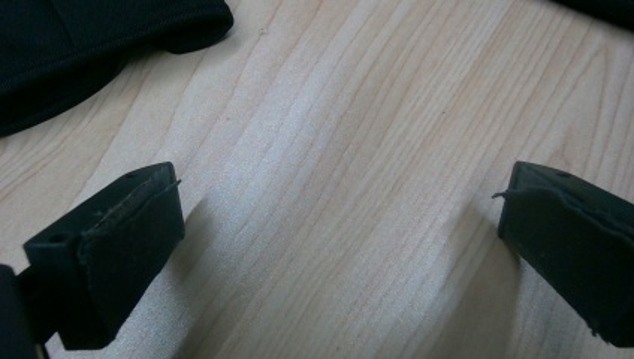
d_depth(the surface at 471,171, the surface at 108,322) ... 5 centimetres
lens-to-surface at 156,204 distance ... 7 centimetres
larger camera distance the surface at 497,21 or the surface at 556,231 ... The surface at 497,21
